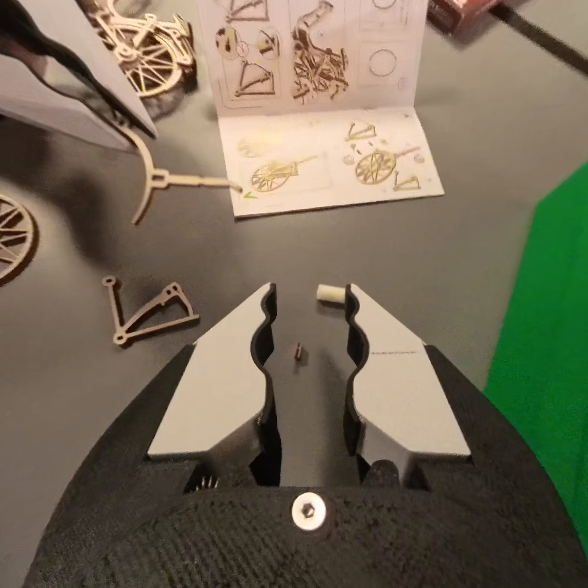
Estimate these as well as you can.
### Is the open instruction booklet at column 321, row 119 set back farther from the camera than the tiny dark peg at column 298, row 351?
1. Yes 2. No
1.

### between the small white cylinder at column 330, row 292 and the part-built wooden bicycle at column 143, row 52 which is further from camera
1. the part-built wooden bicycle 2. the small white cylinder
1.

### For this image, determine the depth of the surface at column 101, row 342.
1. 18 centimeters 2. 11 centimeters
1.

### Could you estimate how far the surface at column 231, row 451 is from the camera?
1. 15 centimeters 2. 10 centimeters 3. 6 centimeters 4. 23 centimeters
3.

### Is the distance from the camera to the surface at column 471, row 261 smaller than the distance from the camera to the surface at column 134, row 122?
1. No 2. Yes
1.

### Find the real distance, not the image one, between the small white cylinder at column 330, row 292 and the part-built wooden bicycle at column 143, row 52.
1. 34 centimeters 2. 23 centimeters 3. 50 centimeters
2.

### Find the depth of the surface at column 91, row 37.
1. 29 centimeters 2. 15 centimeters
2.

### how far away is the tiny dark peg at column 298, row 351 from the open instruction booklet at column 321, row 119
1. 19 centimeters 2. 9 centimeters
1.

